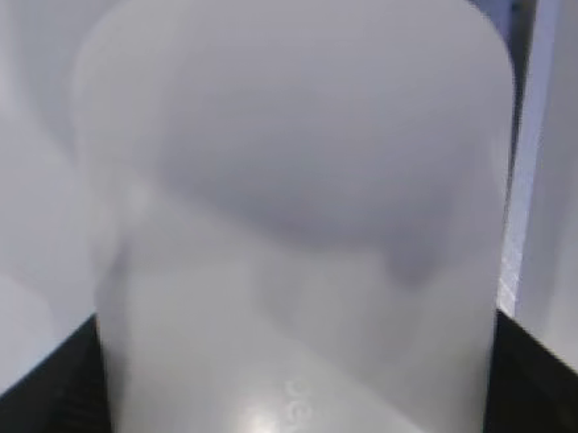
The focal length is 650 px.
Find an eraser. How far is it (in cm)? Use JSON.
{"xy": [294, 180], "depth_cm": 8.9}
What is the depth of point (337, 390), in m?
0.10
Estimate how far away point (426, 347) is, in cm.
9.7
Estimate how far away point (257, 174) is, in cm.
8.8
